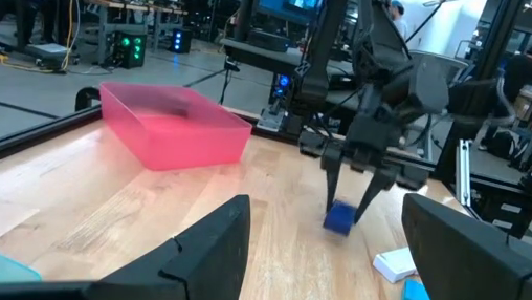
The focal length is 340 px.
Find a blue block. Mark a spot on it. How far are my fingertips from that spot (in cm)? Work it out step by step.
Where the fingertips would meet: pixel (325, 205), depth ~ 11.0 cm
Blue block: pixel (338, 221), depth ~ 44.5 cm
Ahead = object depth - fingertip depth = 44.5 - 11.0 = 33.5 cm
Right of the fingertips ~ 4.9 cm
Down from the fingertips ~ 7.9 cm
Distance = sqrt(ahead**2 + right**2 + down**2) = sqrt(33.5**2 + 4.9**2 + 7.9**2) = 34.8 cm
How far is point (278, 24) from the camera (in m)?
1.187
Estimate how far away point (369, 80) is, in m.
0.485
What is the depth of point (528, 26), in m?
4.305
